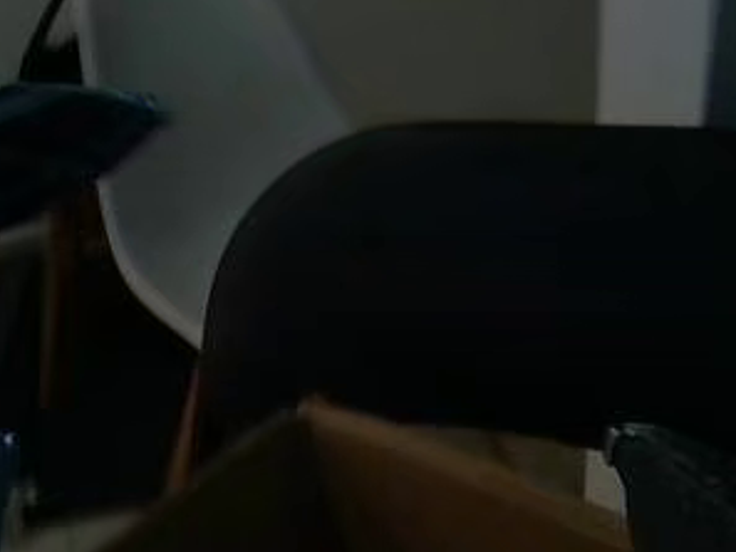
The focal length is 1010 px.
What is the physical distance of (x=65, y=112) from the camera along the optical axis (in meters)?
0.19

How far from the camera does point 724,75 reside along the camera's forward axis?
1.960 feet

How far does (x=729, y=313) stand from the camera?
528 millimetres

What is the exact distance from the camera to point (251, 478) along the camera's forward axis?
56.2 cm

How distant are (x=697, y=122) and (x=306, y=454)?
0.30 m

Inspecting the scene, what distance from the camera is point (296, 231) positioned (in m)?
0.61

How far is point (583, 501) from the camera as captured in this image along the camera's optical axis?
0.52 meters

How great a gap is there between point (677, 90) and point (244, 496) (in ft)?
1.16

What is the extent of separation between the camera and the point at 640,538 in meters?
0.11

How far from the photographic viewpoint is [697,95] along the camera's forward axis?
2.013 feet

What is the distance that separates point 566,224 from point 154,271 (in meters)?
0.67

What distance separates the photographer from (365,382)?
1.966 feet

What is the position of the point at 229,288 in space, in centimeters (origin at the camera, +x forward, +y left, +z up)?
(61.5, 8.6, -0.7)

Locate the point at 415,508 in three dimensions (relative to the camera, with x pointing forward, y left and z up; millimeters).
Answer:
(568, -25, -130)

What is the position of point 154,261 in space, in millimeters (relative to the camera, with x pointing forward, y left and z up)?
(1142, 247, 18)
